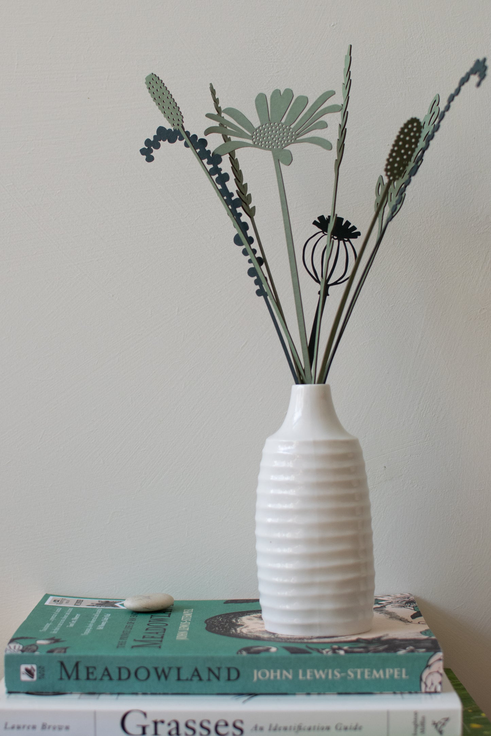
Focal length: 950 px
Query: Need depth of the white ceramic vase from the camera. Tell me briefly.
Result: Looks like 44.9 cm.
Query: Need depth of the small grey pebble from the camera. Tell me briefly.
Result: Looks like 50.6 cm.
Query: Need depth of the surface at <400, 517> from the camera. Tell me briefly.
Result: Looks like 53.7 cm.
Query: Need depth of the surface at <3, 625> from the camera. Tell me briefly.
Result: Looks like 54.3 cm.
